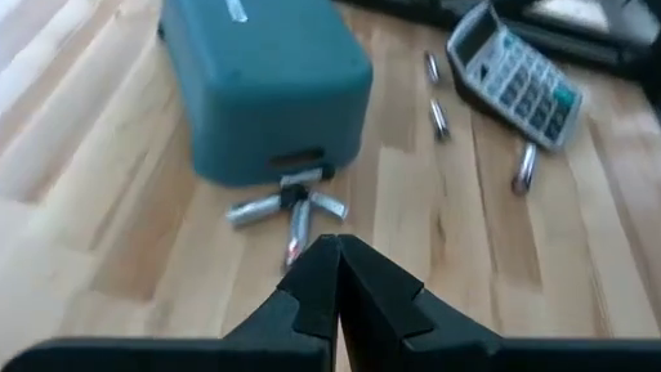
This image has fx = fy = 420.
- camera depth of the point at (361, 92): 28.6 cm
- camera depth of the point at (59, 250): 24.6 cm
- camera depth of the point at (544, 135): 40.3 cm
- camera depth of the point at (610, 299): 32.7 cm
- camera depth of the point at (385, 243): 30.6 cm
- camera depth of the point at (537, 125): 40.7 cm
